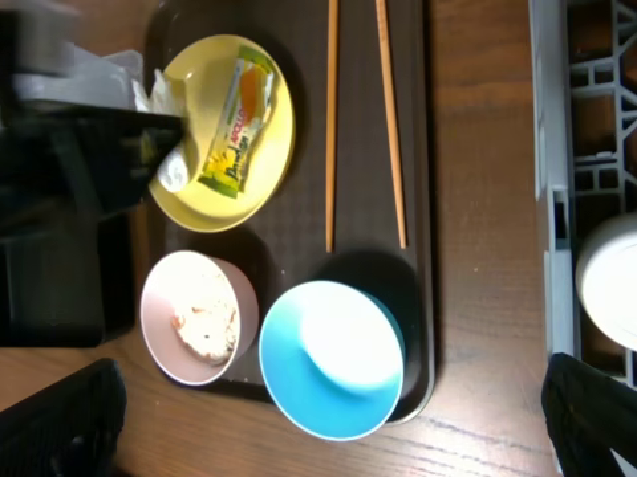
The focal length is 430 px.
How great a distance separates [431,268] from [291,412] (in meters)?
0.159

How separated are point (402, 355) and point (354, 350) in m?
0.066

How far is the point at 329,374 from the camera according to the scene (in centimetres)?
36.9

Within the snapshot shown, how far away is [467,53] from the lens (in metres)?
0.315

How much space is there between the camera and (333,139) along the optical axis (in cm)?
36.3

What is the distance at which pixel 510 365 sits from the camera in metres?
0.305

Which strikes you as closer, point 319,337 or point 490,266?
point 490,266

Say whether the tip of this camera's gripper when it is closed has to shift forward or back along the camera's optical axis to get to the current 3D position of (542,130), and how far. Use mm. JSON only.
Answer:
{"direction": "forward", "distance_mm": 127}

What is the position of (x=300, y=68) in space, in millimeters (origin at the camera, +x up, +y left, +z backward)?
(150, 15, -378)

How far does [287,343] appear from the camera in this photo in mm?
363

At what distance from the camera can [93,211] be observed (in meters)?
0.273

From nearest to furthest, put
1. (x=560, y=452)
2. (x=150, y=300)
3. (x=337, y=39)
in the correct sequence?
(x=560, y=452), (x=337, y=39), (x=150, y=300)

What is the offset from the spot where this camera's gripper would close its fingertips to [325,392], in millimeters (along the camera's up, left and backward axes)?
(-96, -5, -269)

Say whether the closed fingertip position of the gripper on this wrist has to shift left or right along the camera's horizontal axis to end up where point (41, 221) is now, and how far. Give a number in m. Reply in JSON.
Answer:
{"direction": "left", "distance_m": 0.177}

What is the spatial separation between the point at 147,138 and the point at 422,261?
21.9cm

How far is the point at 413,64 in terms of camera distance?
329 mm

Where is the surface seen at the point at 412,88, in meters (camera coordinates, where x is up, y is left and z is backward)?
(0.116, -0.072, -0.330)

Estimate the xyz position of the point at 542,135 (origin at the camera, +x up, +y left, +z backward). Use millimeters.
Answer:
(54, -118, -224)

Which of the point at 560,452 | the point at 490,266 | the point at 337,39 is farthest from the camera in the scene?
the point at 337,39

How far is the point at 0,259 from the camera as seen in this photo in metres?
0.593

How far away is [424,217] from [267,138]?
162 mm

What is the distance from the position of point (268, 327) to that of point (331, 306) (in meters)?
0.055

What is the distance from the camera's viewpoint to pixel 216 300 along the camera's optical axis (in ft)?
1.350

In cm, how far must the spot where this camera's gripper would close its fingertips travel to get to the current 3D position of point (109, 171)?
24.0

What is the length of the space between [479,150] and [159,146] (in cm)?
23.3

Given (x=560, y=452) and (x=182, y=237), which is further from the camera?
(x=182, y=237)

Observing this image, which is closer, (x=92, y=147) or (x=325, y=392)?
(x=92, y=147)
